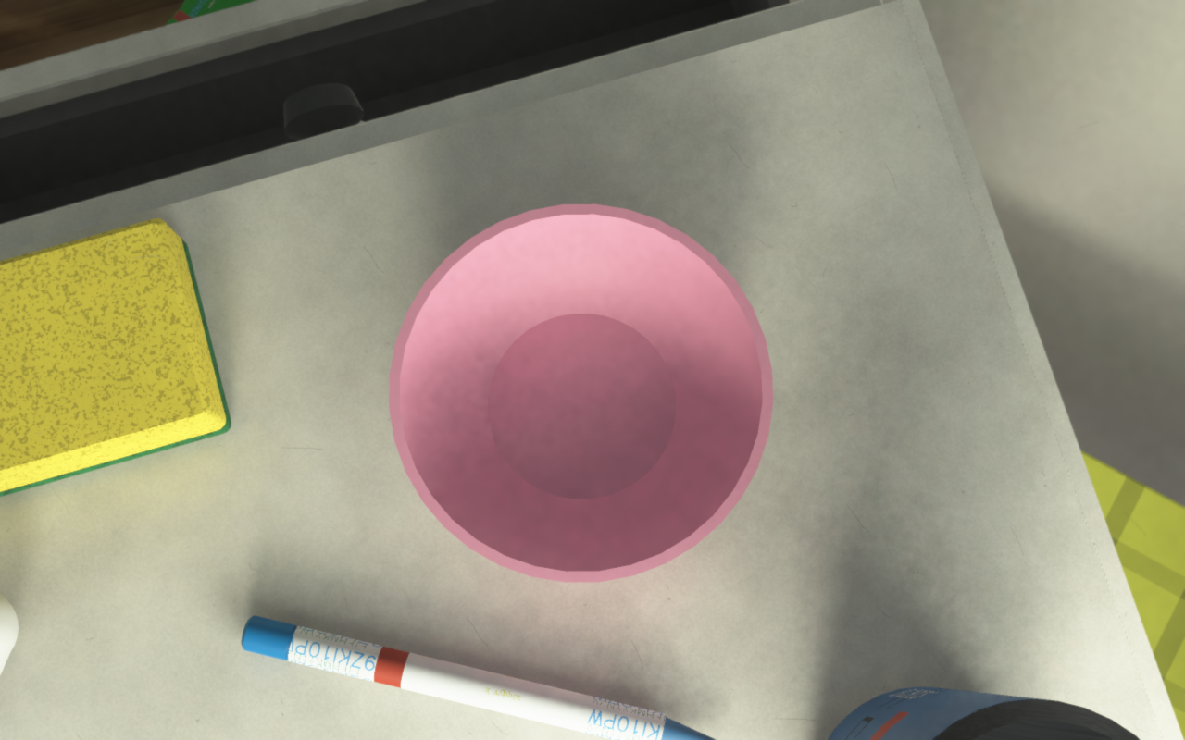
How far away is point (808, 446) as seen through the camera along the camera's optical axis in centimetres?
44.9

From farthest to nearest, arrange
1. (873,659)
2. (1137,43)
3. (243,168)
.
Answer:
1. (1137,43)
2. (243,168)
3. (873,659)

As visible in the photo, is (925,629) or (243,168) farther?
(243,168)

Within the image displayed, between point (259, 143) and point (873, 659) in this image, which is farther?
point (259, 143)

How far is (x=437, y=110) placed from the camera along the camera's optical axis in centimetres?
47.6

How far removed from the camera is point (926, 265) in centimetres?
45.9

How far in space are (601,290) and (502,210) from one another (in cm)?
4.2

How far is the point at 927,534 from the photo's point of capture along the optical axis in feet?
1.457

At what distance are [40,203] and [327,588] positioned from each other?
29.2 centimetres

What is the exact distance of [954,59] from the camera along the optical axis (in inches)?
35.78

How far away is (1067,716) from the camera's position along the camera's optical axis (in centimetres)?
31.7

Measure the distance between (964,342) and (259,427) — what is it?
213 mm

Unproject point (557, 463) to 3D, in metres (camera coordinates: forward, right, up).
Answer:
(0.444, -0.010, -0.028)

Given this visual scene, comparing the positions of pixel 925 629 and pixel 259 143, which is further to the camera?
pixel 259 143

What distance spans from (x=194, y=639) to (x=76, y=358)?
88 millimetres

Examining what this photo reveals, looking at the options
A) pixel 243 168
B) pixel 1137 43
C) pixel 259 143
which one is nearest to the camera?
pixel 243 168

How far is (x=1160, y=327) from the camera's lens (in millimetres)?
1119

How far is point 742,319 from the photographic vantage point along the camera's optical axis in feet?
1.393

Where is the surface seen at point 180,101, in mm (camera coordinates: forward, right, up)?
(599, -163, 107)

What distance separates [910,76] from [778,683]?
19.1 centimetres

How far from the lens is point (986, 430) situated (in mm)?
450

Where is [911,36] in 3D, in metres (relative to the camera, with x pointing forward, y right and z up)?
(0.473, 0.100, 0.104)

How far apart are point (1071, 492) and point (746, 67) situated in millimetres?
163
